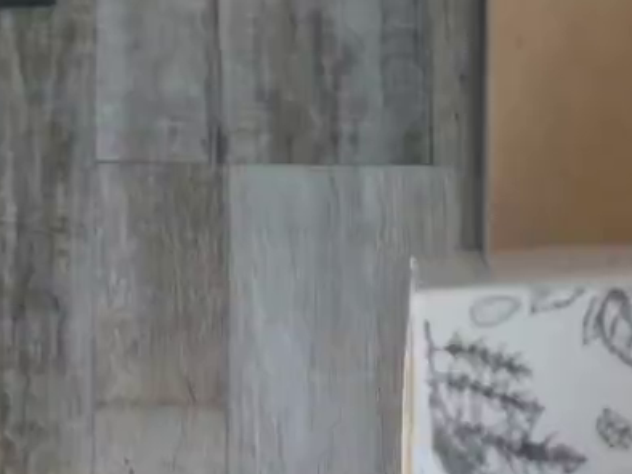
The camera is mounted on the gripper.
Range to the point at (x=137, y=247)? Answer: About 396 mm
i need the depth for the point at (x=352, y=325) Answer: About 388 mm
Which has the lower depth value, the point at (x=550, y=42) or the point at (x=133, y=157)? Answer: The point at (x=550, y=42)
